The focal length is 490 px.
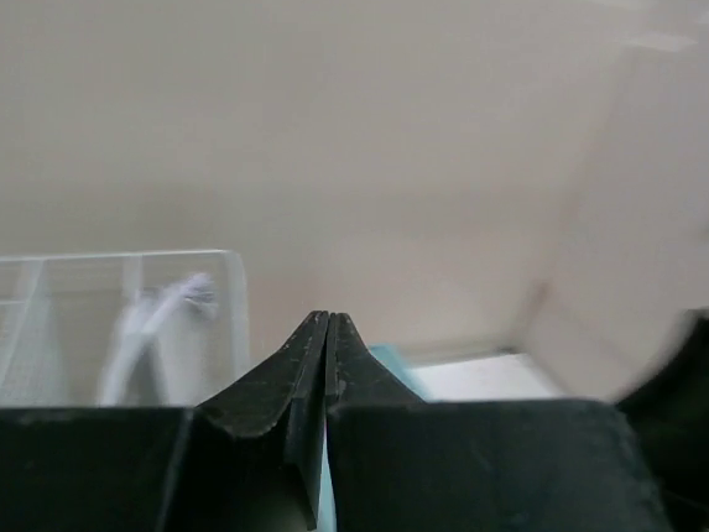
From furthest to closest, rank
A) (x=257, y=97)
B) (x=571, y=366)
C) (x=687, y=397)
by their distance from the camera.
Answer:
(x=571, y=366) → (x=257, y=97) → (x=687, y=397)

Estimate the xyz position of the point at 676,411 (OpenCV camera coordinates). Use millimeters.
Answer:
(168, 76, 254)

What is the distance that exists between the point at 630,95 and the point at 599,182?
0.400ft

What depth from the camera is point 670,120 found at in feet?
1.999

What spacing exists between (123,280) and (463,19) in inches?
18.04

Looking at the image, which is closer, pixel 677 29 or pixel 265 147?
pixel 265 147

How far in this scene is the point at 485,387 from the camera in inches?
29.66

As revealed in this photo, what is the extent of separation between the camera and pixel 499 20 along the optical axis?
543mm

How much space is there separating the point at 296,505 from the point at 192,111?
48.1cm

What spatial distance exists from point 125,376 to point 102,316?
23.4cm

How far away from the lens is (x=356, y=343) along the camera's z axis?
11.2 centimetres

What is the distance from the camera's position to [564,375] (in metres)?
0.789

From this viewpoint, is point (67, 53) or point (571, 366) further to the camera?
point (571, 366)

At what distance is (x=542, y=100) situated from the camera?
0.621 m

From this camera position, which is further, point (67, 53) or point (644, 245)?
point (644, 245)

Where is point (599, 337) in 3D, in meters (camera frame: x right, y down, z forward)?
(0.365, 0.106, 0.725)

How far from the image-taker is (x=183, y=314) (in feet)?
1.335

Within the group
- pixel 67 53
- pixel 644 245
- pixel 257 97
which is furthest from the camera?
pixel 644 245

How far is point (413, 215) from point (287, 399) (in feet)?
1.905

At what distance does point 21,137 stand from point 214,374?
0.295m

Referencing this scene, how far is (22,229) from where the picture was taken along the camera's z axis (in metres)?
0.482

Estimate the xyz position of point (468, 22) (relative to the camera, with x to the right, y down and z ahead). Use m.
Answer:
(0.125, -0.267, 0.532)

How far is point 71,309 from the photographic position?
1.669ft
